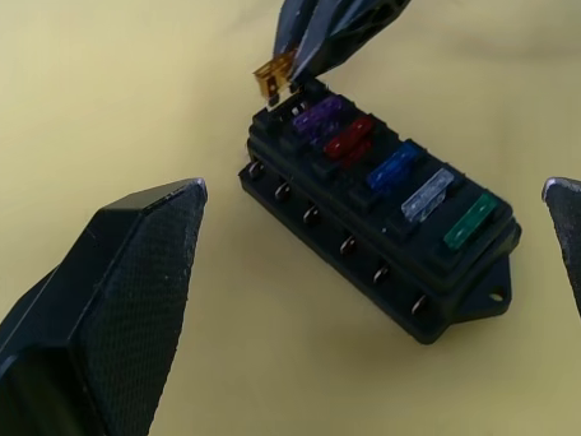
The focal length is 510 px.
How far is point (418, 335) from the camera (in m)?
0.151
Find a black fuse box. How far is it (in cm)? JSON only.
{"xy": [436, 270], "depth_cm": 14.3}
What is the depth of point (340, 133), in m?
0.172
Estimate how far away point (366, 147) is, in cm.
16.9
